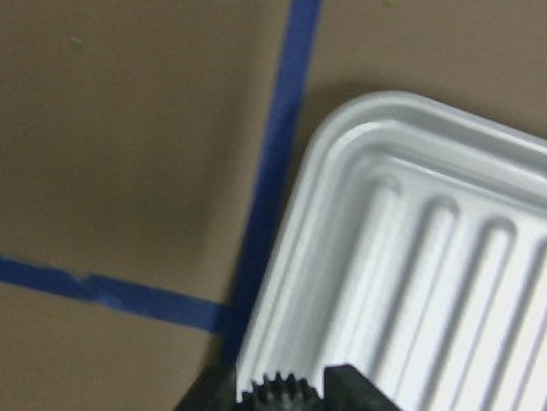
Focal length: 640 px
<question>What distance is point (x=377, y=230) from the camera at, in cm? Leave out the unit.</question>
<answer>21</answer>
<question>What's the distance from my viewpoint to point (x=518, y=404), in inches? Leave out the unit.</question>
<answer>9</answer>
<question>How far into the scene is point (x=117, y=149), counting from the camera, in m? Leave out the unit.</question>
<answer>0.20</answer>
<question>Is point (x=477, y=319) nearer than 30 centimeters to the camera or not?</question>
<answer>yes</answer>
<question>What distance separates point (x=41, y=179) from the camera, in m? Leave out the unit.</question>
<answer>0.20</answer>
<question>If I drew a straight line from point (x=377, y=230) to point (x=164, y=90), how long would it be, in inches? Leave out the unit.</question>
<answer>3</answer>
